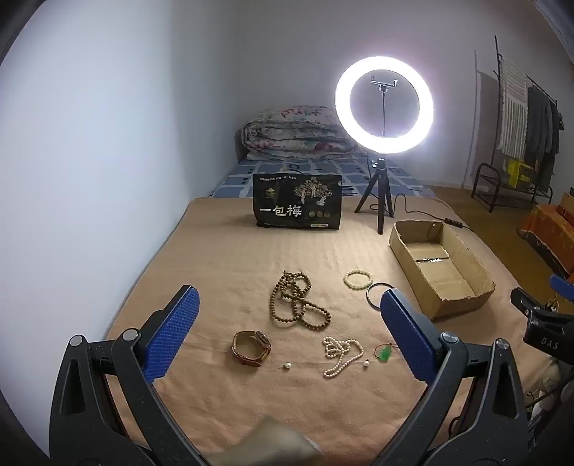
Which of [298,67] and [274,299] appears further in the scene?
[298,67]

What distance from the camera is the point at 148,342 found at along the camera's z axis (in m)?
0.06

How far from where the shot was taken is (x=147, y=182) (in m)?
0.47

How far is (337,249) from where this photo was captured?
519 mm

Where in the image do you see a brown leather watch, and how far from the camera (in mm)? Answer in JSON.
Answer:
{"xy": [251, 347], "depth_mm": 307}

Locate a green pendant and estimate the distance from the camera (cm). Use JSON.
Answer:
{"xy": [386, 353], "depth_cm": 27.9}

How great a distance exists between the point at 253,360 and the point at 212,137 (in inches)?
35.09

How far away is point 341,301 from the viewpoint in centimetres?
38.0

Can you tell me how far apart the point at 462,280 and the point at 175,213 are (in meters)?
0.81

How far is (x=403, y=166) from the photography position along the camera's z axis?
1.76 meters

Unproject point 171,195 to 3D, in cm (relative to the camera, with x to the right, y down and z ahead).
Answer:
(-35.1, -9.2, 59.6)

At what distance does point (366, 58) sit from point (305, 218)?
17.82 inches

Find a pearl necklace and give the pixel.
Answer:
(341,353)

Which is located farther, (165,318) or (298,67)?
(298,67)

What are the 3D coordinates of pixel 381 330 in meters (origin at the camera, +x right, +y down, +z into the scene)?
(0.157, 0.175, 0.318)

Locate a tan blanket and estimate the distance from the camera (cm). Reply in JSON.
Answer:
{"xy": [222, 258], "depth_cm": 49.5}

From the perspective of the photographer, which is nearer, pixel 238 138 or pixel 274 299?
pixel 274 299

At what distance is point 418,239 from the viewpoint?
0.51 metres

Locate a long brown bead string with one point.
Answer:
(298, 305)

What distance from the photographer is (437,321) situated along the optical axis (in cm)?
31.0

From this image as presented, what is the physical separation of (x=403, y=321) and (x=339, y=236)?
1.605 feet

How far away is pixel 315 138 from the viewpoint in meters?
1.24

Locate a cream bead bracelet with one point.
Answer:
(358, 279)
